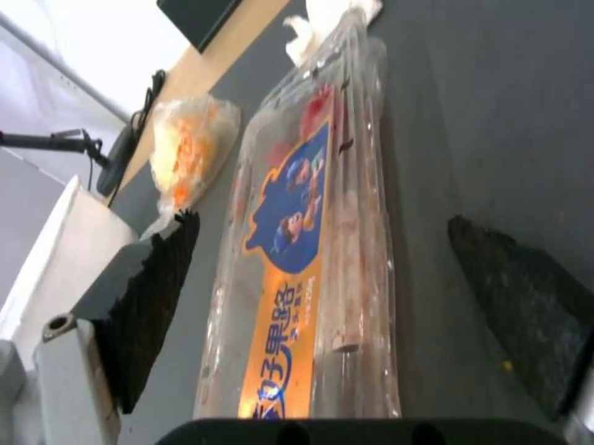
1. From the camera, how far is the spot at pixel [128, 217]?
0.507 metres
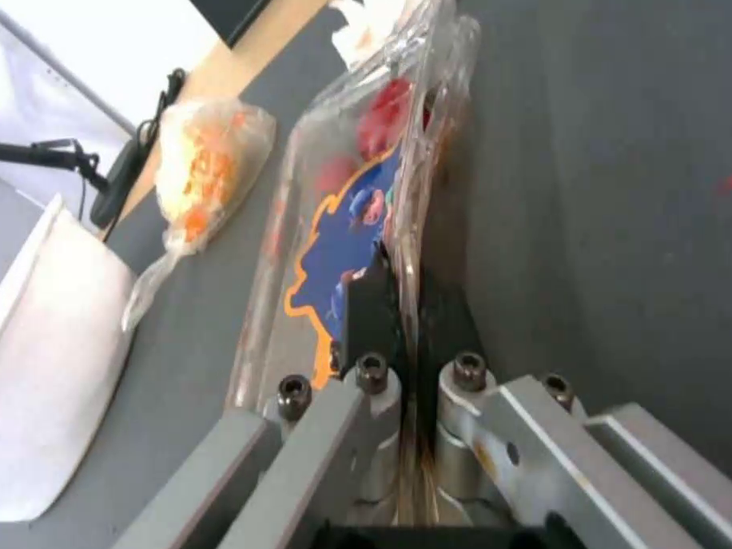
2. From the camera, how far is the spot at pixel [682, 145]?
0.115 metres
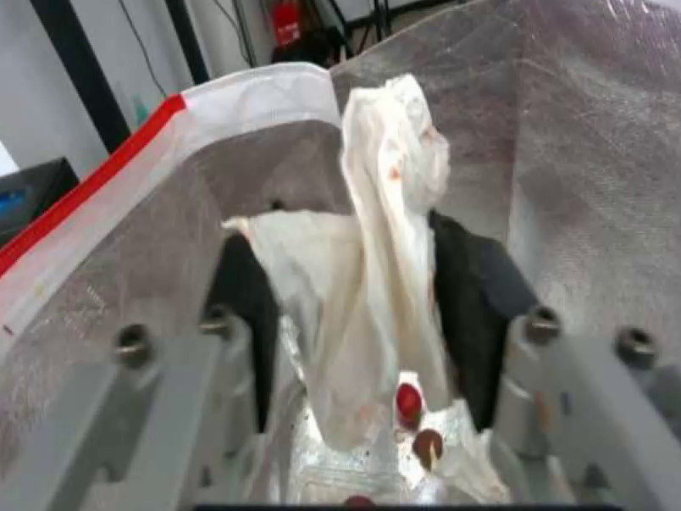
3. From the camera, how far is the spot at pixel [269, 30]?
2.497 metres
